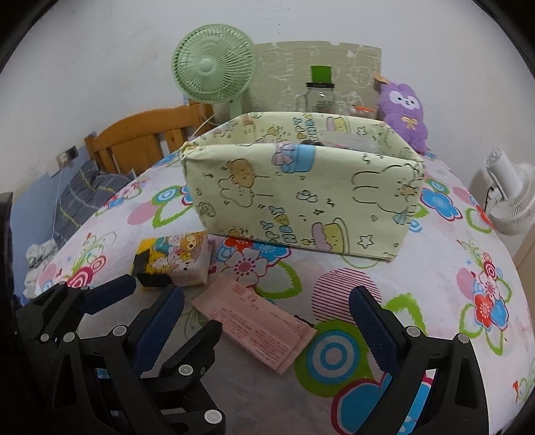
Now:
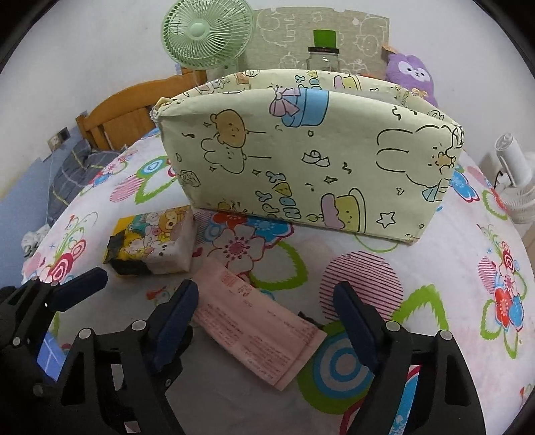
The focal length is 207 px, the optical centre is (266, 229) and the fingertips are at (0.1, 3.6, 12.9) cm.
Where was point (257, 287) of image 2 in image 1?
[262, 296]
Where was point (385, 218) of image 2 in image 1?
[364, 240]
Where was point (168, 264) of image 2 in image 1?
[191, 278]
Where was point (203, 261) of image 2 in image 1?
[217, 276]
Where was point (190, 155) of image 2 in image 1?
[209, 191]
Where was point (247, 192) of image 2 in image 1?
[253, 222]
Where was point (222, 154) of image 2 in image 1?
[234, 192]
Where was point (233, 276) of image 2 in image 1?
[242, 287]
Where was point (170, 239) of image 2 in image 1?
[191, 258]
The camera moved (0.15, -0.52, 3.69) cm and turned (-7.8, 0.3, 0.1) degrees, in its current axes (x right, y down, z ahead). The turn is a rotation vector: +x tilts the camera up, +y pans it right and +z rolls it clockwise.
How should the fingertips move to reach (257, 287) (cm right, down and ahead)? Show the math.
Match in image 1: (262, 296)
Lens distortion: too large to triangulate
Estimated depth ≈ 12.8 cm
Right of the camera = (x − centre x) × depth ÷ focal length = (257 − 266) × 12.8 ÷ 207 = -0.6 cm
Down from the camera = (y − centre y) × depth ÷ focal length = (287 − 229) × 12.8 ÷ 207 = 3.6 cm
Offset = (right, down, depth) − fingertips = (-0.6, 3.6, 12.8) − (0.1, 3.6, 12.9) = (-0.7, 0.0, -0.1) cm
Between the fingers? yes
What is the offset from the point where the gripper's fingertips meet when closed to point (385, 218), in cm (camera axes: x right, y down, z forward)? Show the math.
Match in image 1: (364, 240)
Lens distortion: too large to triangulate
Estimated depth ≈ 12.2 cm
Right of the camera ≈ 8.0 cm
Down from the camera ≈ -0.7 cm
Offset = (right, down, depth) − fingertips = (8.0, -0.7, 12.2) − (0.1, 3.6, 12.9) = (7.9, -4.3, -0.7) cm
Between the fingers? no
